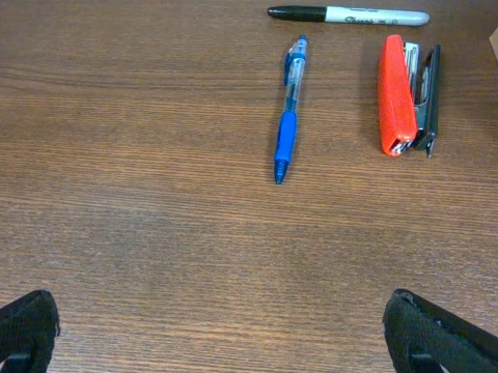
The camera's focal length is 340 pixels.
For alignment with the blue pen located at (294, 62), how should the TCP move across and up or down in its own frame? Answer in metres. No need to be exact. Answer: right by 0.06 m, then up by 0.04 m
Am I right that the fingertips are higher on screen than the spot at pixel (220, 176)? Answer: no
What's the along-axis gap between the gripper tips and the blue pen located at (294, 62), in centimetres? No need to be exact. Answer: 21 cm
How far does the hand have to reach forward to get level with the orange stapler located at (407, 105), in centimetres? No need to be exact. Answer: 16 cm
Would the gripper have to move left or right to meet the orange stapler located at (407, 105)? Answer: right
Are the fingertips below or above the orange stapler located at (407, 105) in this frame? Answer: below
